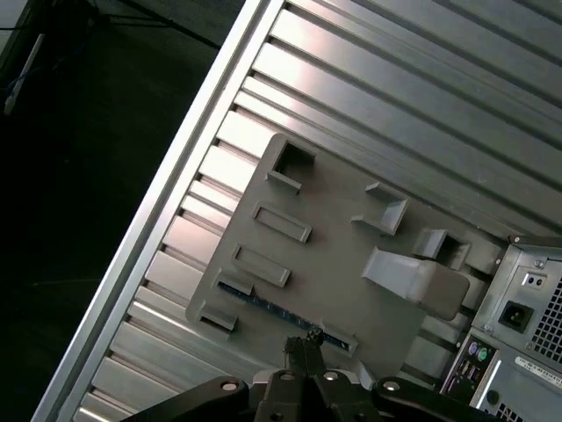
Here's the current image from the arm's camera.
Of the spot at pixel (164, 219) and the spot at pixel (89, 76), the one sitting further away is the spot at pixel (89, 76).
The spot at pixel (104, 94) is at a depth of 1.183 m.
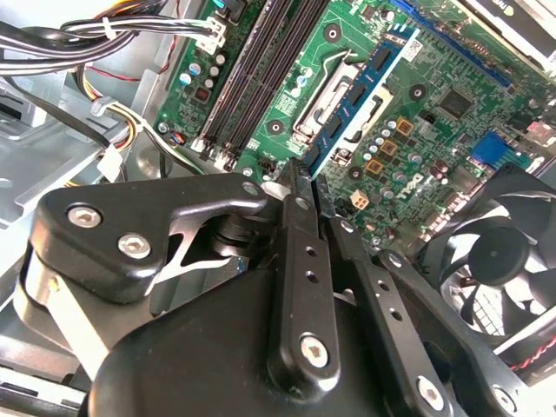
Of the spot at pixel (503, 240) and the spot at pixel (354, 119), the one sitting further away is the spot at pixel (503, 240).
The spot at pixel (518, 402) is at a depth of 0.079 m.
